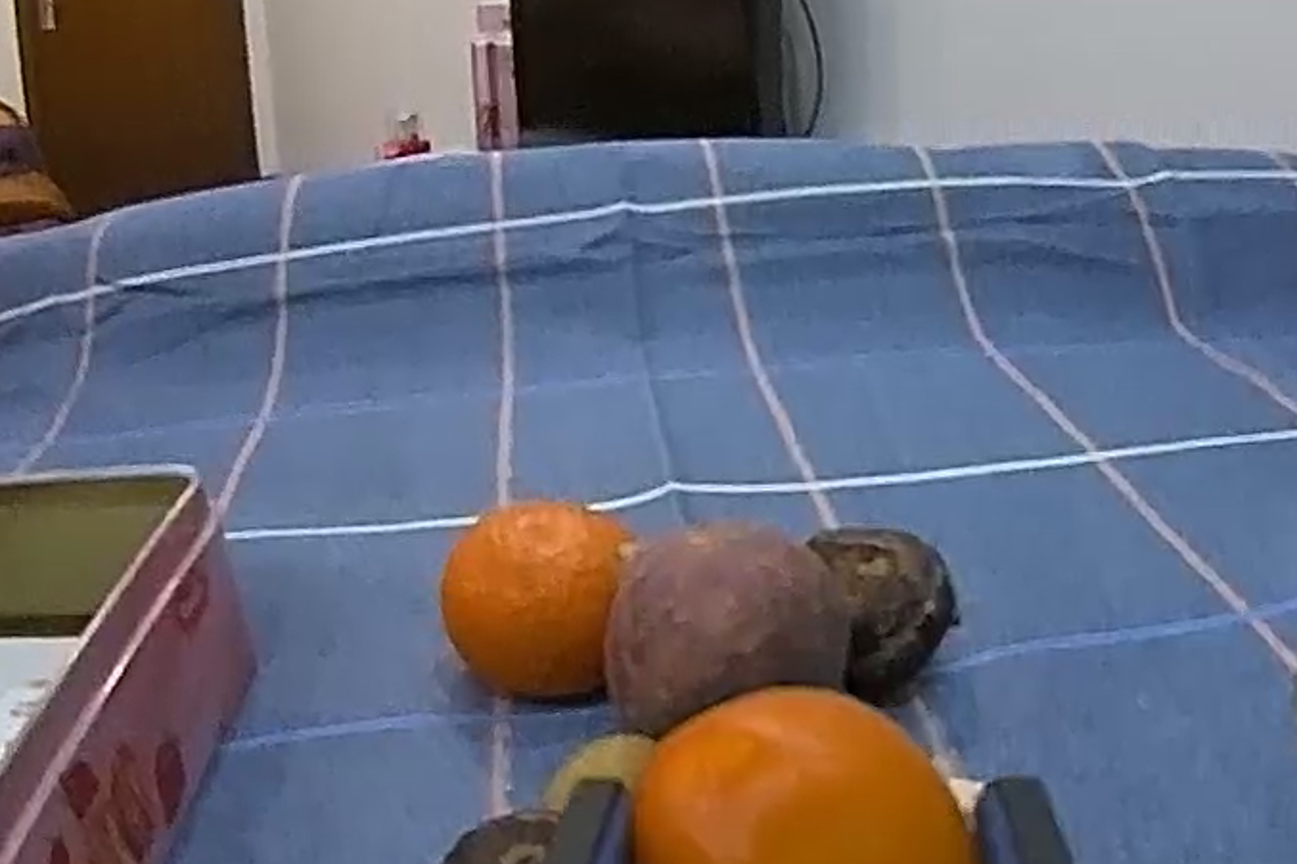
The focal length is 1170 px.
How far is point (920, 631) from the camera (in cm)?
24.1
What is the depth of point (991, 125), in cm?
152.6
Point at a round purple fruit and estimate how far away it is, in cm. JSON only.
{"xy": [727, 627], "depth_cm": 20.3}
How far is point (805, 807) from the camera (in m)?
0.107
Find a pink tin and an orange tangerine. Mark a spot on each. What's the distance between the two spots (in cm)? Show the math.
Pink tin: pixel (104, 838), depth ~ 17.6 cm
Orange tangerine: pixel (535, 598), depth ~ 23.5 cm
Gap in the image plane ~ 8.0 cm
Depth gap = 23.5 - 17.6 = 5.9 cm
Distance = sqrt(gap in the image plane**2 + depth gap**2) = sqrt(8.0**2 + 5.9**2) = 9.9 cm
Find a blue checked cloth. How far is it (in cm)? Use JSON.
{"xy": [1225, 435], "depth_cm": 36.6}
